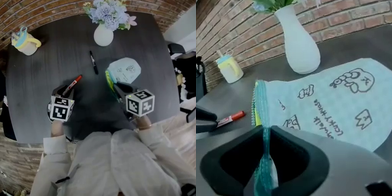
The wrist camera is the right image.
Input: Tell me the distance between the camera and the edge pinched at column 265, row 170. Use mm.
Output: about 106 millimeters
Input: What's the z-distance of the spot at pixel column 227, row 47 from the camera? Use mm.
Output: about 604 millimeters
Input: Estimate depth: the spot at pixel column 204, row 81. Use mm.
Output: about 579 millimeters
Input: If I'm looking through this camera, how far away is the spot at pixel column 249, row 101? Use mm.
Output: about 309 millimeters
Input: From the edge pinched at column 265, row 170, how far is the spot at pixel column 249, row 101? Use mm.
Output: about 242 millimeters
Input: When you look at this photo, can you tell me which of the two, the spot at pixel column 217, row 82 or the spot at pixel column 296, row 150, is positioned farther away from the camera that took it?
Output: the spot at pixel column 217, row 82
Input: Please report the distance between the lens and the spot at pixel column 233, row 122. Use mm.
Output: about 252 millimeters
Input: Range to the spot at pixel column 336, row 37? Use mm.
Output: about 472 millimeters
